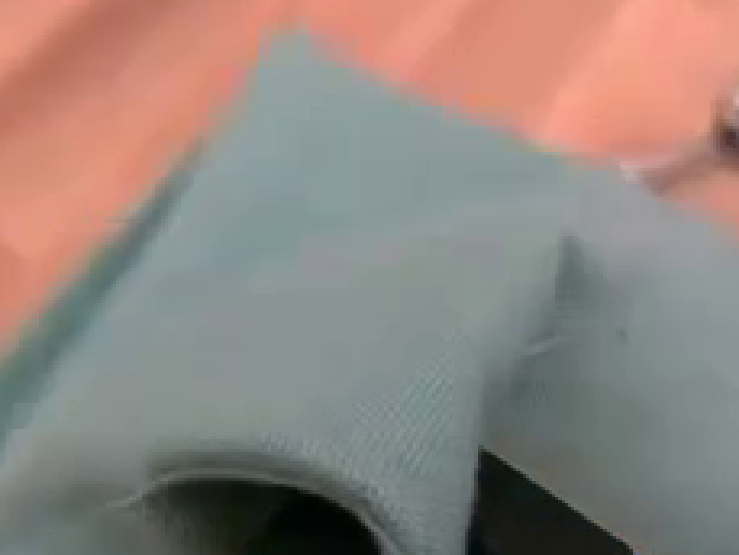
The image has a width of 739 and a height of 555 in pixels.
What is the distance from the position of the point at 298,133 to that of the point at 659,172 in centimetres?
11.3

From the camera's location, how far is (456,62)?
328mm

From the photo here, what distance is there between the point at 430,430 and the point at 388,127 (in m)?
0.22

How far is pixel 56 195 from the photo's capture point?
0.902 ft

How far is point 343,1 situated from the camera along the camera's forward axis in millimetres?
329

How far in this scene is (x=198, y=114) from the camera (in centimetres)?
29.7

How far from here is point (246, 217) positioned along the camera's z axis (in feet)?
0.89

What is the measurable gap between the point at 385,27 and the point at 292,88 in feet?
0.14

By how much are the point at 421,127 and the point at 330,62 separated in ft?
0.12

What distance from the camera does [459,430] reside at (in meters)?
0.09

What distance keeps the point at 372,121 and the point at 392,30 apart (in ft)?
0.14

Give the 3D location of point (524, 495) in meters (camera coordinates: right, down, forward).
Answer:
(0.013, 0.018, 0.087)

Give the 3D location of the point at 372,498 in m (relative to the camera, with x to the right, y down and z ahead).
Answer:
(0.000, 0.017, 0.081)

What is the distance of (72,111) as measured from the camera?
28.8 cm

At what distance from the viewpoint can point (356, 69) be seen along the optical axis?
0.31m

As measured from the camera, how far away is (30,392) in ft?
0.81

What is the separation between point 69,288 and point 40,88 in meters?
0.06

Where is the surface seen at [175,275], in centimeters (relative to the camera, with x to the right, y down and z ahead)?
(-4.9, 0.0, 26.1)
